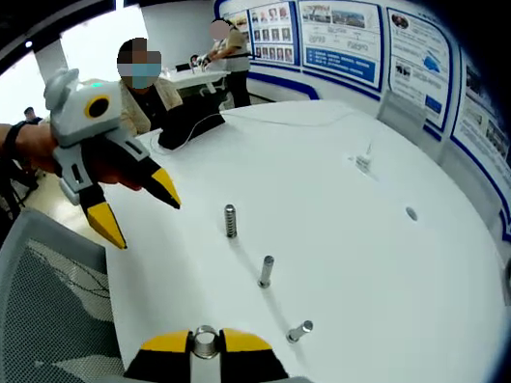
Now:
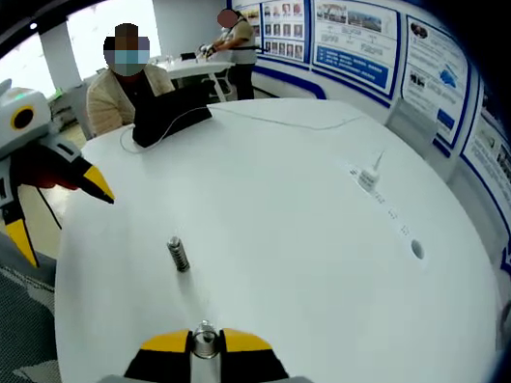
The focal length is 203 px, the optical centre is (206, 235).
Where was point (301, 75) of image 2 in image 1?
[294, 78]
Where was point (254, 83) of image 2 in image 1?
[249, 89]
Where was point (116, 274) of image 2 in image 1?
[171, 248]
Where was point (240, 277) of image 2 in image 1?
[277, 239]
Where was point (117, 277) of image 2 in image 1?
[173, 250]
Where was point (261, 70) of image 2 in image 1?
[255, 76]
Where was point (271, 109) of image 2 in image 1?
[275, 112]
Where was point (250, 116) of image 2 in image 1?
[258, 119]
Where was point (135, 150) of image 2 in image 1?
[163, 152]
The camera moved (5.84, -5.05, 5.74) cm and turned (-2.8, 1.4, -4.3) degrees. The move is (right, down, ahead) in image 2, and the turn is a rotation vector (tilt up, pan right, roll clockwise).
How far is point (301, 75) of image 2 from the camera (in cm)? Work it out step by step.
Same point in image 1: (294, 78)
Lens distortion: too large to triangulate
Estimated depth: about 187.0 cm
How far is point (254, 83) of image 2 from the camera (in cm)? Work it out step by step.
Same point in image 1: (249, 89)
Lens distortion: too large to triangulate
Estimated depth: about 290.0 cm
